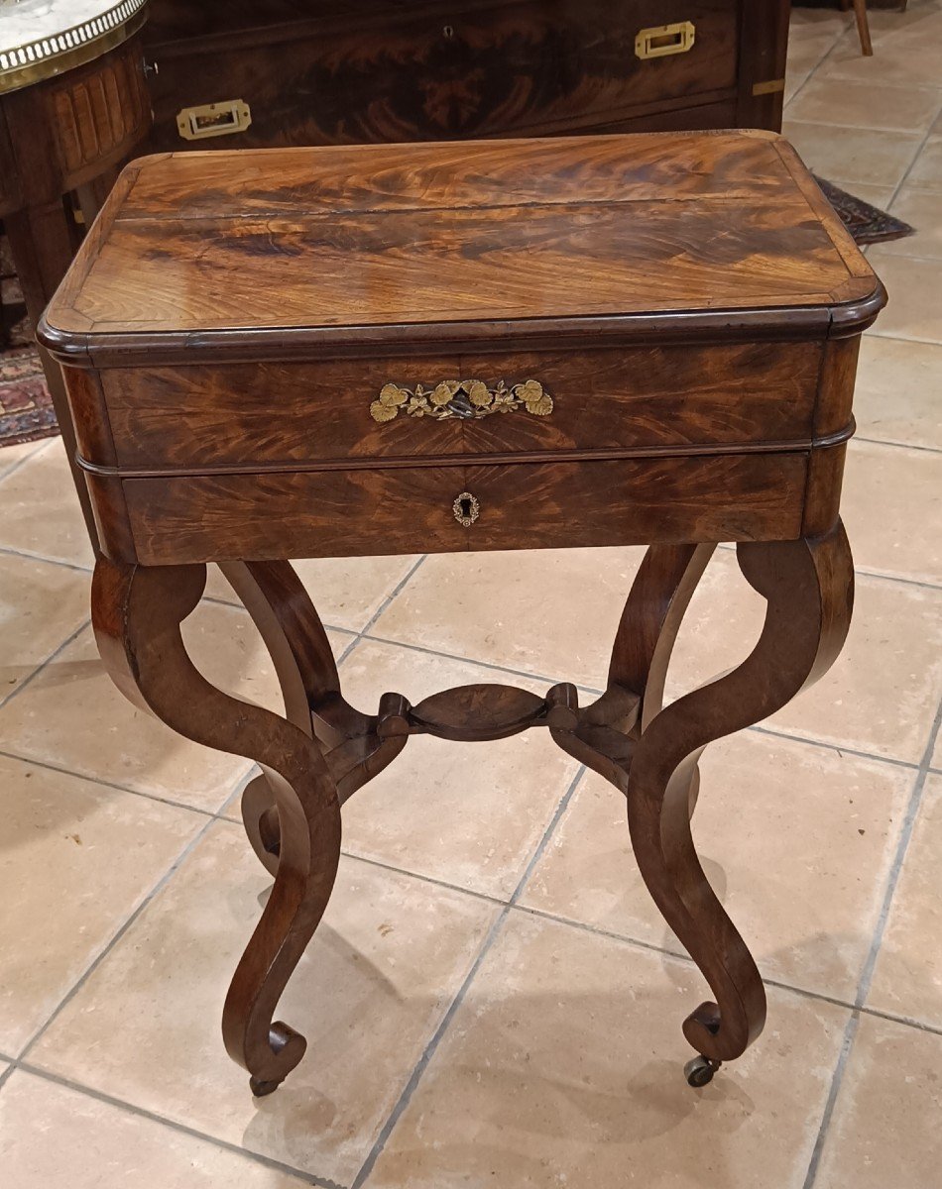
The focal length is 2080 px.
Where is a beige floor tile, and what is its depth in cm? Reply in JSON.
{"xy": [753, 856], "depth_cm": 195.0}
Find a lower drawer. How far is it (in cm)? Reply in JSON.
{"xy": [434, 493], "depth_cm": 139.0}
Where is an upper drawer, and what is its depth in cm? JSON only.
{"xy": [471, 414], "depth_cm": 135.1}
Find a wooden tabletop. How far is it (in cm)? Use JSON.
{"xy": [457, 244], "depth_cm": 141.9}
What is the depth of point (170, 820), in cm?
203.5
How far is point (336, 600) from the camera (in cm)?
237.1
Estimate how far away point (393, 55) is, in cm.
249.0
